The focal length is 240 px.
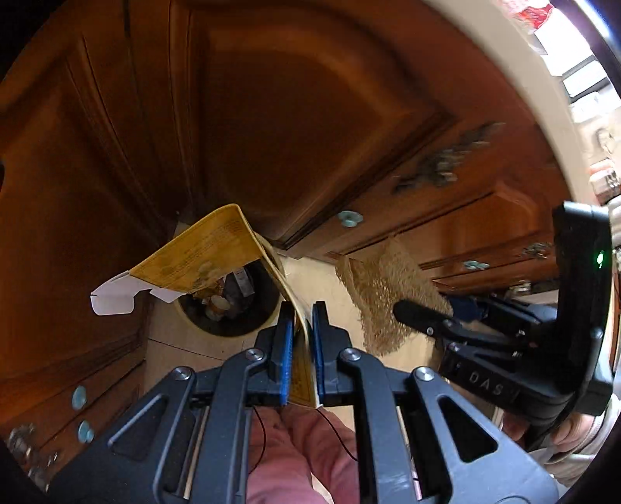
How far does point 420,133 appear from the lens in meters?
0.21

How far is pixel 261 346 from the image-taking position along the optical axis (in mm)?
85

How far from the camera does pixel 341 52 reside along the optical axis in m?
0.15

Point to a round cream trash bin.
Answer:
[229, 306]

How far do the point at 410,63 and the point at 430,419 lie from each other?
228mm

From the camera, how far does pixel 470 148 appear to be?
206mm

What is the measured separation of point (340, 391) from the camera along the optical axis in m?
0.07

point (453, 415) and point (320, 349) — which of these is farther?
point (320, 349)

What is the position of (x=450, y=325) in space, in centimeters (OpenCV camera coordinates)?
(13.0, 7.2, 17.9)

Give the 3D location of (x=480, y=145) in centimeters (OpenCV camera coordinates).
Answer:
(19.4, -11.1, 19.6)

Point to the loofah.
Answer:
(384, 294)

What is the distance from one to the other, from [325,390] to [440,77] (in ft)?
0.77

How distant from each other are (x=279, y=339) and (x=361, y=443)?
0.166 feet

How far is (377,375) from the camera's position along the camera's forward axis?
6.4 cm

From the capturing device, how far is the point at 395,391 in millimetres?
62

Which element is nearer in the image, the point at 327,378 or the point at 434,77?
the point at 327,378

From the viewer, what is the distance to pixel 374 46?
0.14 metres

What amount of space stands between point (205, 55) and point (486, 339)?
0.36m

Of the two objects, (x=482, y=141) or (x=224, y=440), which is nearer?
(x=224, y=440)
